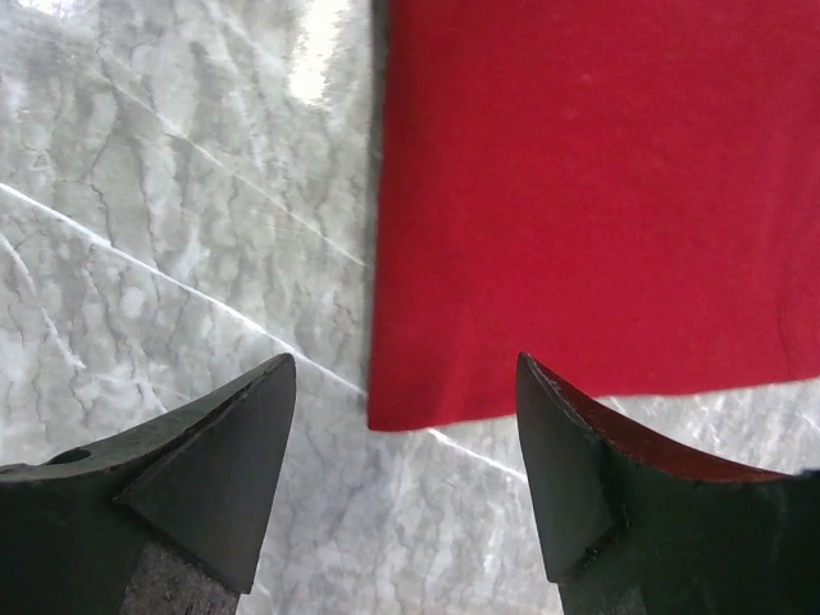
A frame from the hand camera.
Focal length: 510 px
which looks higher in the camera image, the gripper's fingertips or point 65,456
The gripper's fingertips

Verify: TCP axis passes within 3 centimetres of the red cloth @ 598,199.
No

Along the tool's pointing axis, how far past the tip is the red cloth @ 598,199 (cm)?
8.5

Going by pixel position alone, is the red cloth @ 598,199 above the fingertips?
Yes

